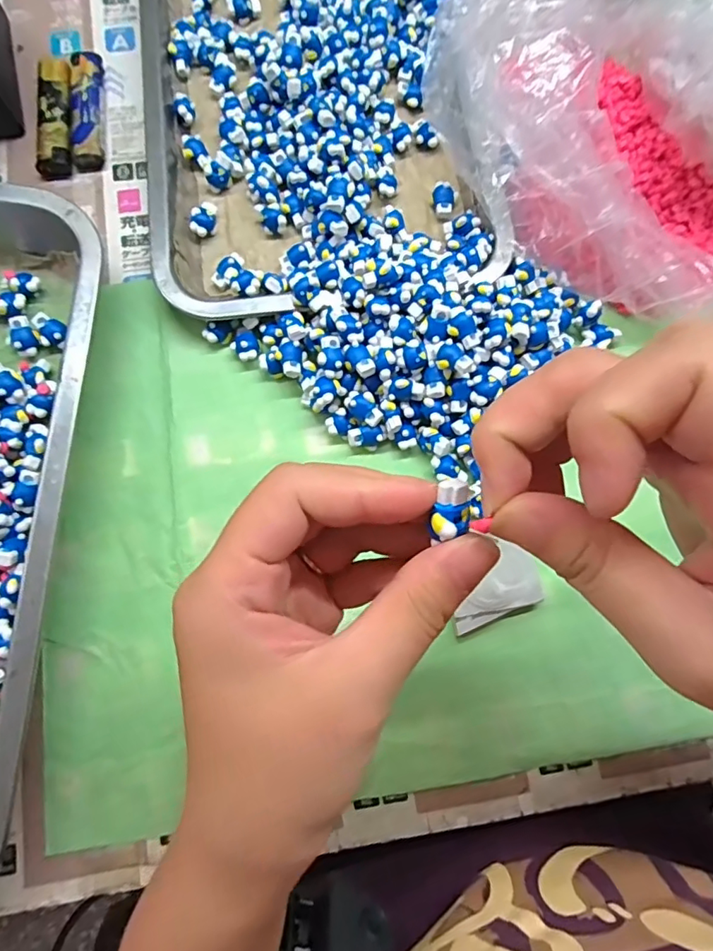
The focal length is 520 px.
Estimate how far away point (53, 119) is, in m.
0.33
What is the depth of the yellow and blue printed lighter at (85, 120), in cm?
33.8
